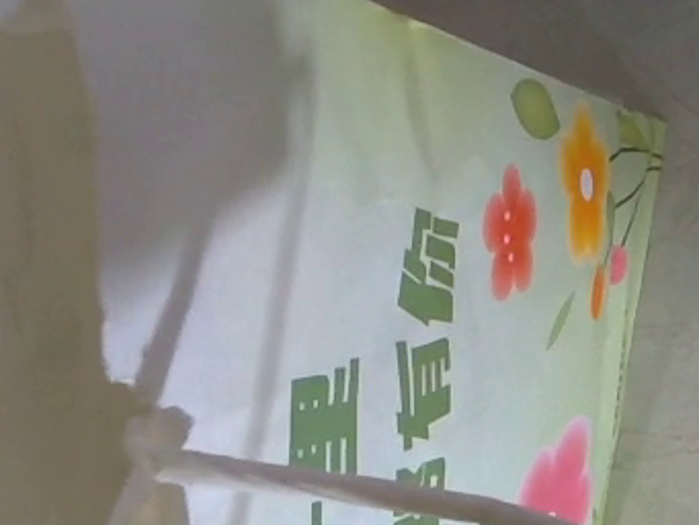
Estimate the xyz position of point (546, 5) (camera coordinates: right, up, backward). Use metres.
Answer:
(0.080, 0.104, -0.326)

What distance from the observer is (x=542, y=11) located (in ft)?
1.073

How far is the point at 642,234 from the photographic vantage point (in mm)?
293

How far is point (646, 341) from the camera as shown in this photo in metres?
0.307

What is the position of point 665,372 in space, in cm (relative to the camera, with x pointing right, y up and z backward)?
(12.4, -4.3, -30.3)

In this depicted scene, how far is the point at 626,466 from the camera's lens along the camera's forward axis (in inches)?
12.33

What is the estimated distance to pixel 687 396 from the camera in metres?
0.298

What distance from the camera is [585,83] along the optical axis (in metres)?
0.317

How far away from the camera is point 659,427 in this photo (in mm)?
305

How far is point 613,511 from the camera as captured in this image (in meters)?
0.317

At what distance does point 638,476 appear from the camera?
0.310 meters

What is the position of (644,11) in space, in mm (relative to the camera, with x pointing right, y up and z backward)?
(112, 95, -303)
